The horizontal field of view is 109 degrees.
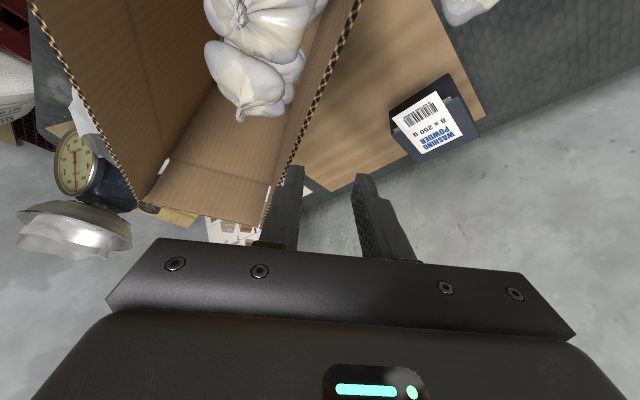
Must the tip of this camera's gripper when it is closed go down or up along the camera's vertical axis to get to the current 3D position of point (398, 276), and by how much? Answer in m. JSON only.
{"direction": "down", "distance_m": 0.033}

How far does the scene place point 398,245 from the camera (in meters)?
0.093

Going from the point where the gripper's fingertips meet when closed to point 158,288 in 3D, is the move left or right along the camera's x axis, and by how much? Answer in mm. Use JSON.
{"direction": "left", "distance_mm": 42}

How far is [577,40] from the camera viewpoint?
0.354m

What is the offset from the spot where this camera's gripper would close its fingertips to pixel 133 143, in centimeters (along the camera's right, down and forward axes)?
(-19.1, -4.4, 7.4)

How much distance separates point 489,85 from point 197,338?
1.837 feet

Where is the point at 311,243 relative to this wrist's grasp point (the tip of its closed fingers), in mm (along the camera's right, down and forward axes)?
(-34, 159, 620)

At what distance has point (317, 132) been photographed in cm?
53.7

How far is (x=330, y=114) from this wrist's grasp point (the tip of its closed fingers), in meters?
0.382

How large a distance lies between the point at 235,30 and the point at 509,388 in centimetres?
35.3

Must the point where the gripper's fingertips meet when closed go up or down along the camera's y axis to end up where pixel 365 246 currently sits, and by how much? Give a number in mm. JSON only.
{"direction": "down", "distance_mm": 34}

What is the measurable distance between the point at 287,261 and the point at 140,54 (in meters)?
0.249

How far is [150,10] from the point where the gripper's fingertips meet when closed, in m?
0.218

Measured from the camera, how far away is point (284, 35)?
0.881 feet

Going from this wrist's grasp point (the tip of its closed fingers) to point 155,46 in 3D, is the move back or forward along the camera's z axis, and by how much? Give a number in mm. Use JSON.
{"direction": "forward", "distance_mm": 65}

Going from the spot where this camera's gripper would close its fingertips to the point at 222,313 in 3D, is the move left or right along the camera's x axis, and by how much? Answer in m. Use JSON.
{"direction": "left", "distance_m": 0.027}

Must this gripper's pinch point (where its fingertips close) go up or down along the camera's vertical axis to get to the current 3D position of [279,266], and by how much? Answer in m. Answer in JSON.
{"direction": "down", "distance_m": 0.029}

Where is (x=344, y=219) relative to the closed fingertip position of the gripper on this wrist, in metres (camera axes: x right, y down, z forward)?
(0.071, 0.073, 0.561)

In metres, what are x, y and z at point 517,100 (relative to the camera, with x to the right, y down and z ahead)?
(0.381, -0.192, 0.441)

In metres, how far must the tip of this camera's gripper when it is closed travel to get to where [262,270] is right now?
0.100
